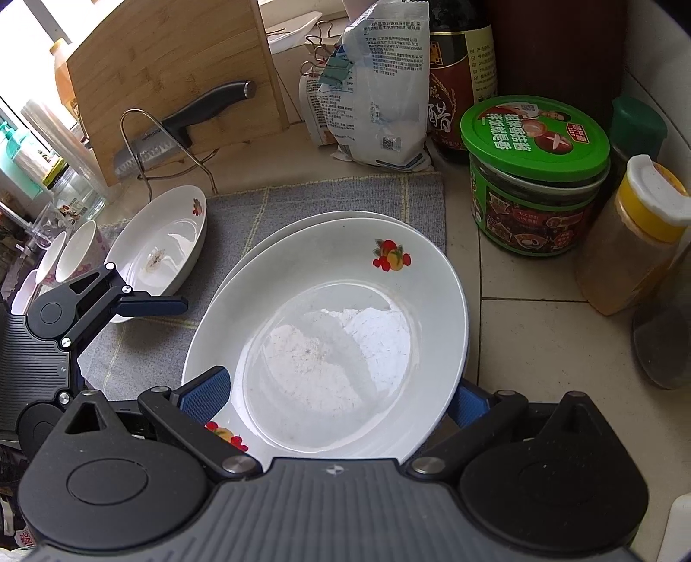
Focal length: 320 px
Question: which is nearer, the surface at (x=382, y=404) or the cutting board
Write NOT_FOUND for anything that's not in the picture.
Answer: the surface at (x=382, y=404)

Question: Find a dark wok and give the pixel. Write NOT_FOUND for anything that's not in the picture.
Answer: NOT_FOUND

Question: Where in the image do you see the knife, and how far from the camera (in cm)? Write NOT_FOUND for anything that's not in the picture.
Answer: (x=207, y=108), 26.5 centimetres

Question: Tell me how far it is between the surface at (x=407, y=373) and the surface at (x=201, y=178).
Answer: about 38.6 centimetres

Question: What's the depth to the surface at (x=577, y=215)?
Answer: about 15.1 centimetres

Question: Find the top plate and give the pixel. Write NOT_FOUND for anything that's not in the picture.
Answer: (x=328, y=329)

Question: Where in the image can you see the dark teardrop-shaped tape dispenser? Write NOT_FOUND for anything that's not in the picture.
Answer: NOT_FOUND

